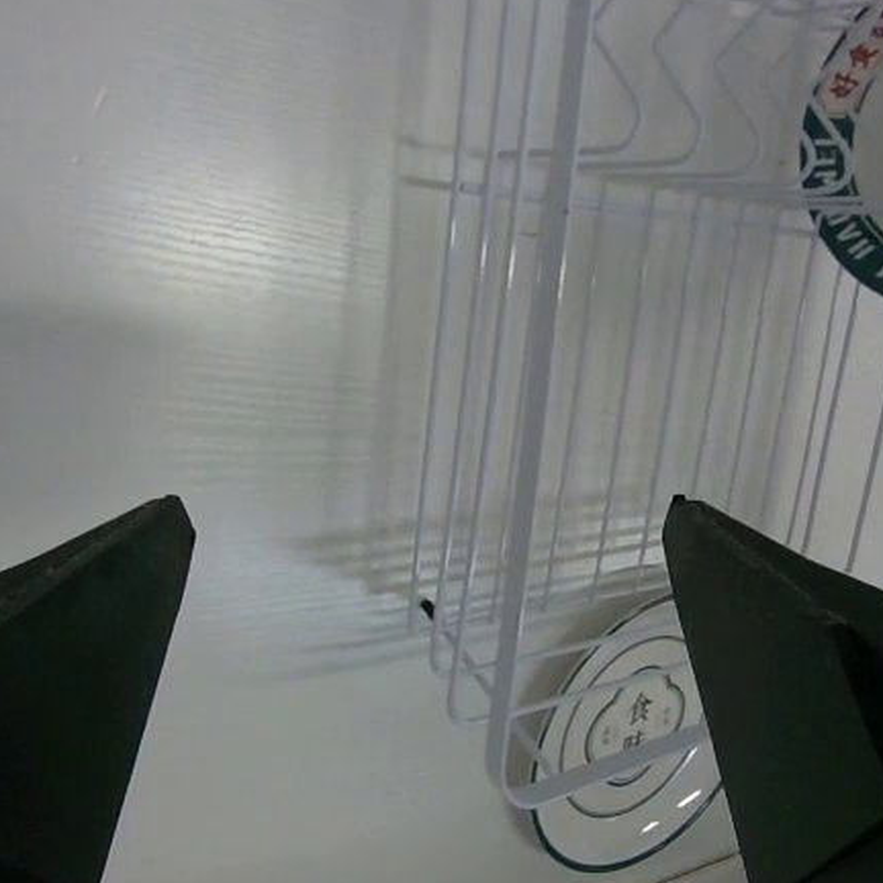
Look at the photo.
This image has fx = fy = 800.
The distance separating the white plate located at (x=608, y=826) from the fingertips is 41.8 cm.
